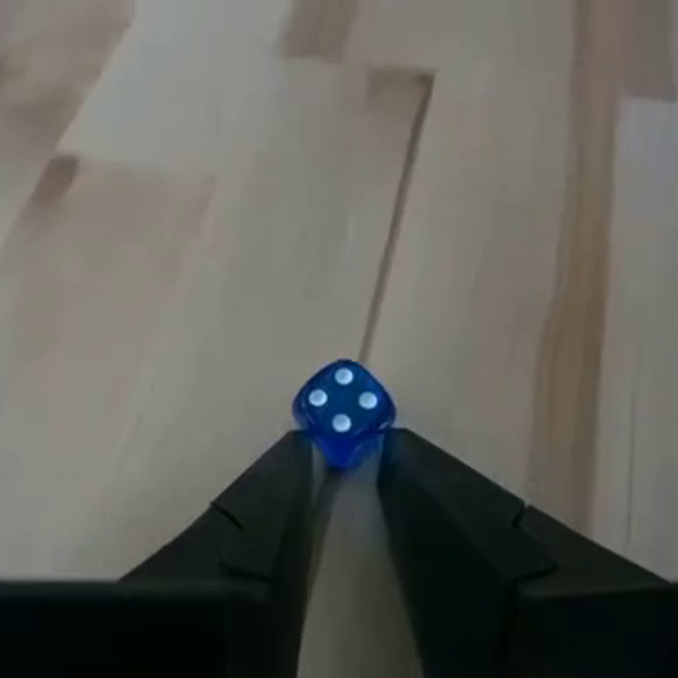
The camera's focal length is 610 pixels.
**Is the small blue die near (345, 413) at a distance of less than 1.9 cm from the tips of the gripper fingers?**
yes

